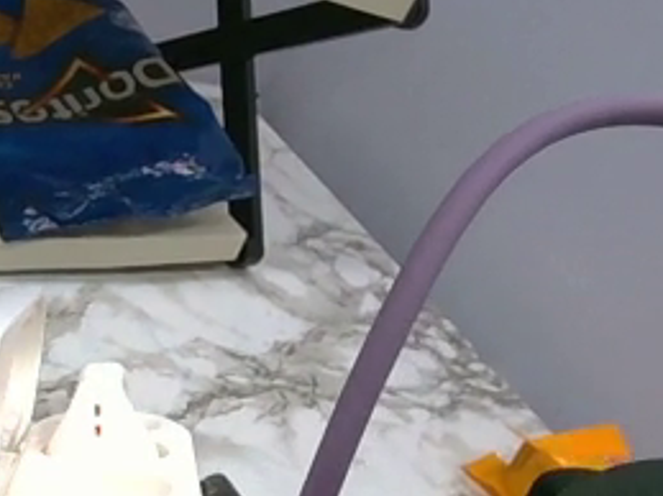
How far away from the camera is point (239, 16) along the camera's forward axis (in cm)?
75.0

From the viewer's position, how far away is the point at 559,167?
0.890 metres

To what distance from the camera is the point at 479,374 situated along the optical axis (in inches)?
33.28

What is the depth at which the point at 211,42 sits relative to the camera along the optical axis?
75.6cm

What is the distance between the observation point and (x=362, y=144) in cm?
100.6

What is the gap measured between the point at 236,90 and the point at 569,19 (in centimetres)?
29.9

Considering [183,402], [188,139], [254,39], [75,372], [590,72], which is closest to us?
[75,372]

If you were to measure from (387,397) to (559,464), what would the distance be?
12.8cm

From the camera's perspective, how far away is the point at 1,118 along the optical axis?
24.55 inches

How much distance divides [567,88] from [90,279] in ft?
1.482

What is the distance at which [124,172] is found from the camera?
0.613m

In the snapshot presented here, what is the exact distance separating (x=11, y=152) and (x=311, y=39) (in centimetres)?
22.1

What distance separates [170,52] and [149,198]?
0.650 ft

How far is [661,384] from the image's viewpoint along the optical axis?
32.89 inches

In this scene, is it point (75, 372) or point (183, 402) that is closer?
point (75, 372)

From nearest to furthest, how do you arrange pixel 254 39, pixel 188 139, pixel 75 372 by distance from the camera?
1. pixel 75 372
2. pixel 188 139
3. pixel 254 39

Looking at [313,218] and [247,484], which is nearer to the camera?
[247,484]

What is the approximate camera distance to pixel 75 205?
0.587 m

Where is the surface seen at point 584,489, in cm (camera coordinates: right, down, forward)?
(5.2, 5.1, 21.6)

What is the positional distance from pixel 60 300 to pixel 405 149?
465 millimetres

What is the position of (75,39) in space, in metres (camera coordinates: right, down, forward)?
(-0.178, -0.146, 0.699)

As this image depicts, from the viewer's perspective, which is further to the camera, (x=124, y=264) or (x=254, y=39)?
(x=254, y=39)

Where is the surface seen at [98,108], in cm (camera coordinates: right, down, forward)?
(-15.1, -9.1, 65.1)
